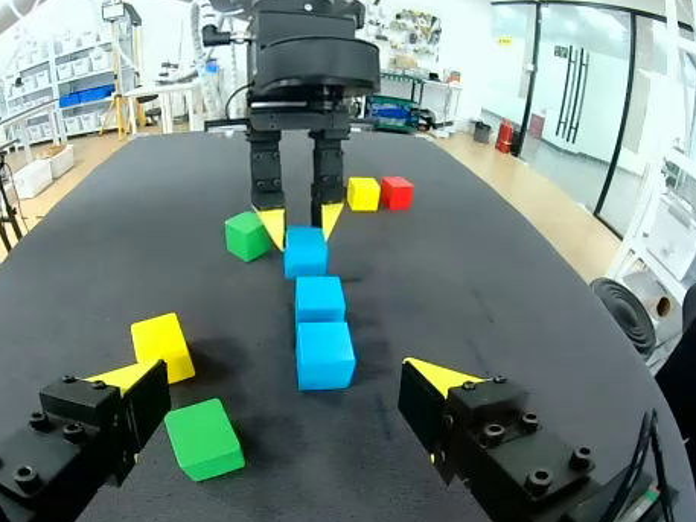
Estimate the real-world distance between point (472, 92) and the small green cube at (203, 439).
approx. 535.6 cm
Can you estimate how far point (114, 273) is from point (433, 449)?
approx. 27.7 cm
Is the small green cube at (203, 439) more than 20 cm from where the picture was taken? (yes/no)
no
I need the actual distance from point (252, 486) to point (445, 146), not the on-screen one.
approx. 403.7 cm
